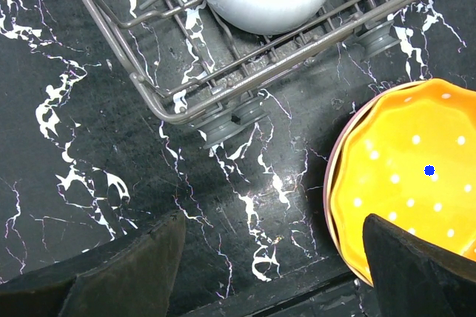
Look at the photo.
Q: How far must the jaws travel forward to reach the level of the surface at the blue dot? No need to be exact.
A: 12 centimeters
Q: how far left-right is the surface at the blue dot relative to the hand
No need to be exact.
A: right 14 centimeters
